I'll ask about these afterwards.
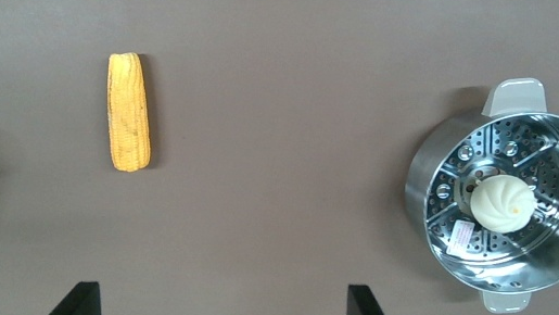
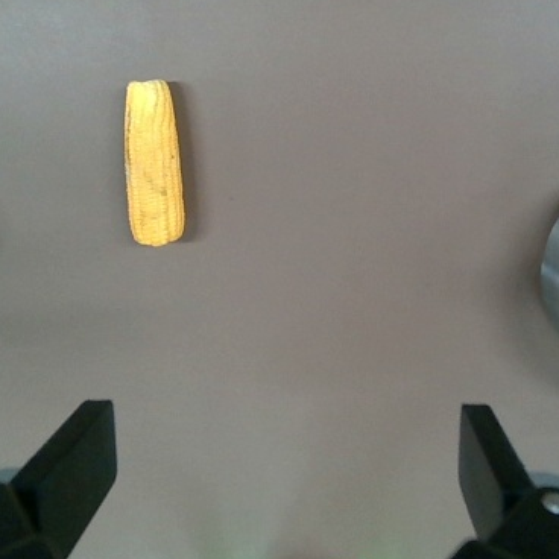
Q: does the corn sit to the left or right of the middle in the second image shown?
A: left
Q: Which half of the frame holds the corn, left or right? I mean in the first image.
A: left
